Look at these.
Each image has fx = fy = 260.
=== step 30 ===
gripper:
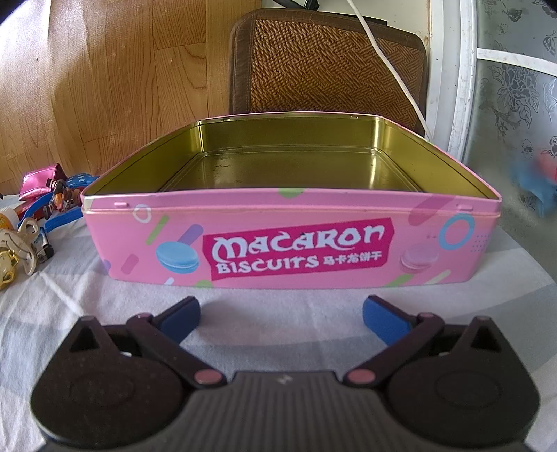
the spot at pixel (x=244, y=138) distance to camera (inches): 15.6
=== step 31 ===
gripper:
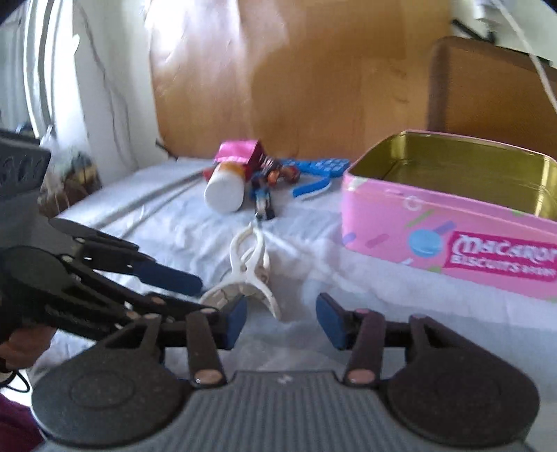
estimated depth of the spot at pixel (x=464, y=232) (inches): 5.9
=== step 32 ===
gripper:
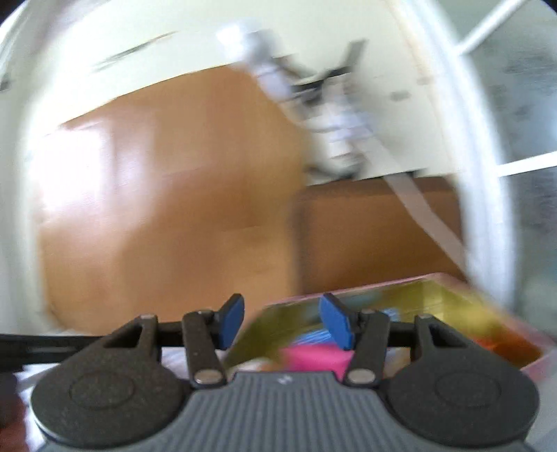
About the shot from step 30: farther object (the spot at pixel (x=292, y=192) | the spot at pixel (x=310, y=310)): spot at pixel (x=310, y=310)
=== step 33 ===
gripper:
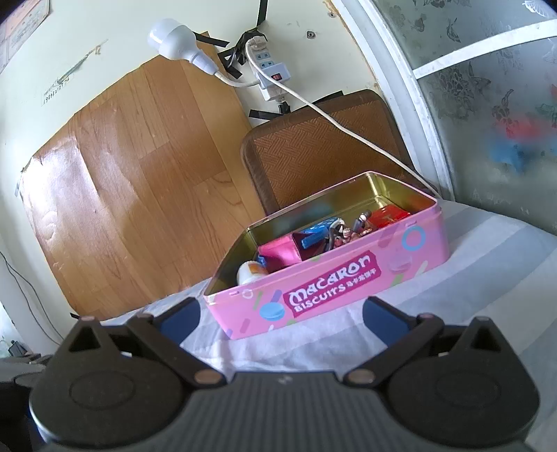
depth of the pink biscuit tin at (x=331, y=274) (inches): 10.7
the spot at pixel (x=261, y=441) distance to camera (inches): 1.4
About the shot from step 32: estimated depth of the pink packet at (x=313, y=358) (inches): 9.7
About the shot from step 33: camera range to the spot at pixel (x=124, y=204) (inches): 21.3
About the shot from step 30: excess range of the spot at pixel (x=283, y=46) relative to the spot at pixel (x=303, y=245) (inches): 7.2
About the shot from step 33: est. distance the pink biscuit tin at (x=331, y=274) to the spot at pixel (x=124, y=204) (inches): 21.0
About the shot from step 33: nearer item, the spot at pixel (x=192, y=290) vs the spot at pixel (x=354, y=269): spot at pixel (x=354, y=269)
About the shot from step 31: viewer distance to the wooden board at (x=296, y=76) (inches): 16.9
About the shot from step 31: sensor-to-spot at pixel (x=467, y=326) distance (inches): 5.4
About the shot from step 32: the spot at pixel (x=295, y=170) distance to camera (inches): 17.5
